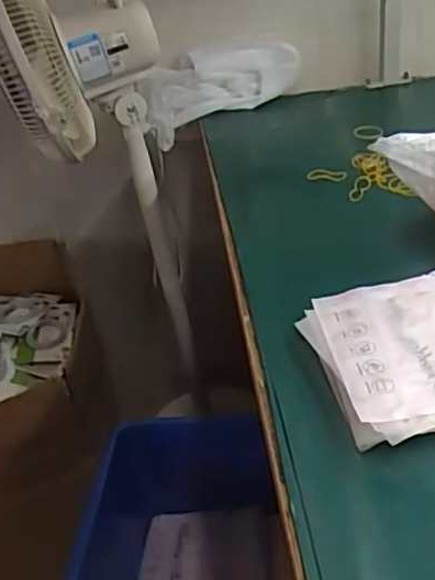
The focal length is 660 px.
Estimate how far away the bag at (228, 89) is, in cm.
122.2
